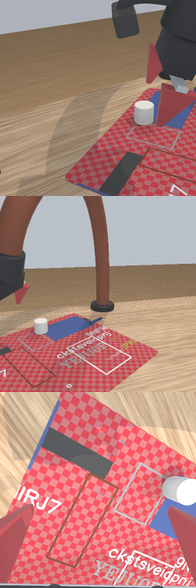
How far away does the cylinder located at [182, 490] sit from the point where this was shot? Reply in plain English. Measured from the camera, the cylinder located at [182, 490] is 19.3 cm away.
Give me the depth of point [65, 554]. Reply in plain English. From the lens, point [65, 554] is about 22.7 cm away.
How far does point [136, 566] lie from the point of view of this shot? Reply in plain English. The camera is separated from point [136, 566] by 25.0 cm.
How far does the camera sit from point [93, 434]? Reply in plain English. From the viewpoint of this photo, point [93, 434] is 19.8 cm away.
